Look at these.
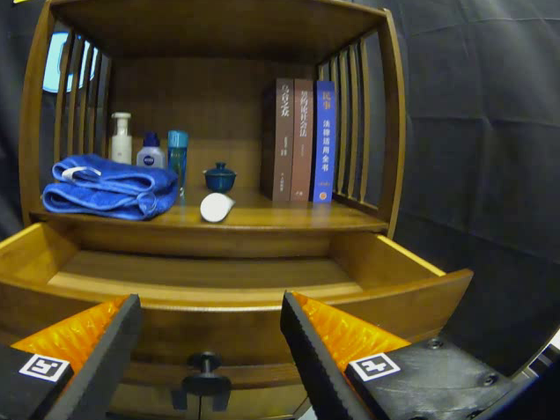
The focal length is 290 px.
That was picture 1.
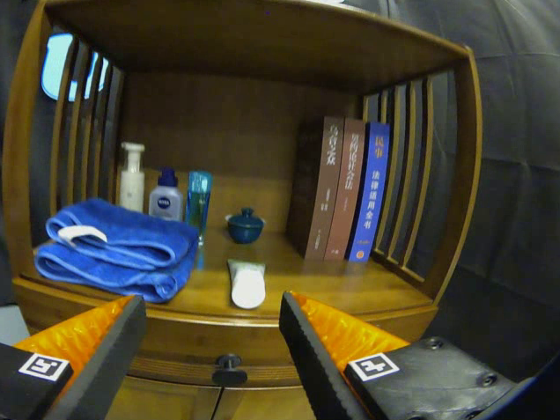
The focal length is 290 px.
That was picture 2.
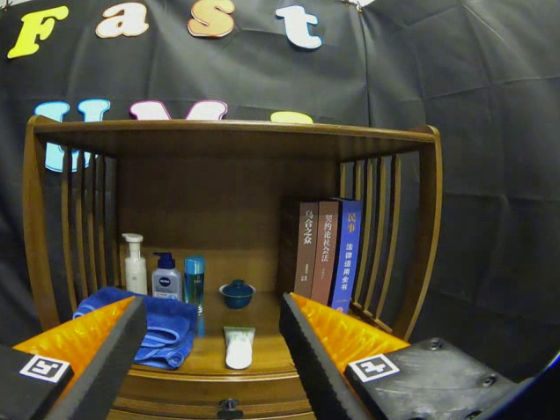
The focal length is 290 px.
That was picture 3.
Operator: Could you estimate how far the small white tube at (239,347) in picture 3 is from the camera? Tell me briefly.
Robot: Estimated at 397 millimetres.
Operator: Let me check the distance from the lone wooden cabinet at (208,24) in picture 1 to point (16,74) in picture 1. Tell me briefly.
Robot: ~948 millimetres
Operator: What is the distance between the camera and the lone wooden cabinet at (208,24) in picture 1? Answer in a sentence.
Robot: It's about 395 millimetres away.
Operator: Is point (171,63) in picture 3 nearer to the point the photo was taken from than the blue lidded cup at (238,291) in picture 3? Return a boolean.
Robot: False
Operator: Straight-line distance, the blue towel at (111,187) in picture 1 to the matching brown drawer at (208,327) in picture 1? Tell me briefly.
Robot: About 270 millimetres, straight-line.
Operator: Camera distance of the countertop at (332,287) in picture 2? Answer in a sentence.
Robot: The depth is 382 millimetres.
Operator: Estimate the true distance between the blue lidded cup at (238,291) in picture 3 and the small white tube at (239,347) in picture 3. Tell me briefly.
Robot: Roughly 176 millimetres.
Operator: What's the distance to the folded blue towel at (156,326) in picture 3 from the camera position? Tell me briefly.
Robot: Around 360 millimetres.
